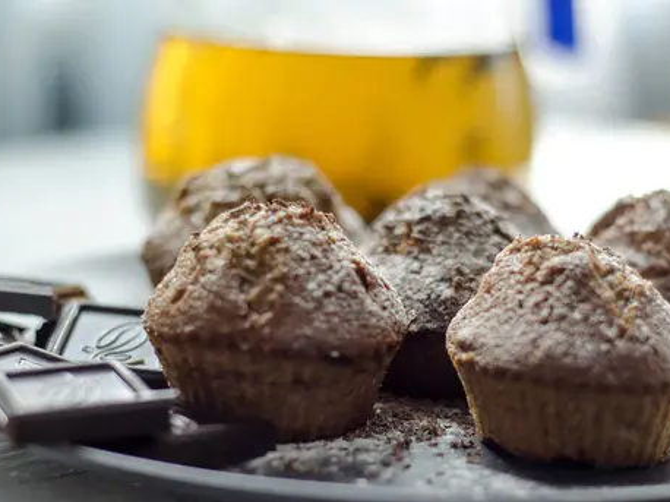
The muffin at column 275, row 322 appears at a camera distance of 20.3 inches.
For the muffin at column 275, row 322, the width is 2.4 inches.
